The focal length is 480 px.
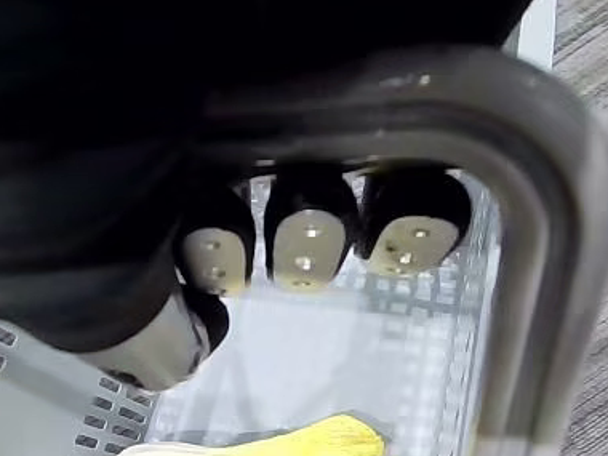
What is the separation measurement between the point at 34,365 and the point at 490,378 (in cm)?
24.1

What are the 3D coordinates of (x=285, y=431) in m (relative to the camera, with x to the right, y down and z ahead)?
(-0.011, 0.141, 0.325)

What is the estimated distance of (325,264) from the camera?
95 mm

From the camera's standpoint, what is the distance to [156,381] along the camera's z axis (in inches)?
3.73

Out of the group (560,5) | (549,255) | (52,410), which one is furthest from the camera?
(560,5)

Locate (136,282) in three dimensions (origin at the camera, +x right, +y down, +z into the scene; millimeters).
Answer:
(-24, 8, 68)

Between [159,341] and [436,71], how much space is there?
0.197 ft

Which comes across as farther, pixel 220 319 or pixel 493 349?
pixel 220 319

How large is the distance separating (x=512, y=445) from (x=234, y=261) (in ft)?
0.18

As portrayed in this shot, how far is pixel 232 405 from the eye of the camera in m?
0.33

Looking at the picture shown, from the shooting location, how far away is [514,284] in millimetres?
70

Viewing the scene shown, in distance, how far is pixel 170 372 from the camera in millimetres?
95

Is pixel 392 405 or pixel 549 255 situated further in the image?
pixel 392 405

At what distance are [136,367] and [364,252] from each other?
51 mm

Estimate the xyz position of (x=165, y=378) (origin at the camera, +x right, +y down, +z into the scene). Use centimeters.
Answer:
(-2.9, 3.1, 9.6)

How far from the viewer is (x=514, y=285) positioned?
0.07 m

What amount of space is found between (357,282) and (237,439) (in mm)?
140

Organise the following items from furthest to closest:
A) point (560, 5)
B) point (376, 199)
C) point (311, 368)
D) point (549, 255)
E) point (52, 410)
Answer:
point (560, 5)
point (311, 368)
point (52, 410)
point (376, 199)
point (549, 255)

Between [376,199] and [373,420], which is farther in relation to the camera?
[373,420]

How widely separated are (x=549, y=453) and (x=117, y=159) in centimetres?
7.8

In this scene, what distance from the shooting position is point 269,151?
0.07 meters

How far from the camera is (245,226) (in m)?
0.09

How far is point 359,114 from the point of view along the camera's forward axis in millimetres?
66
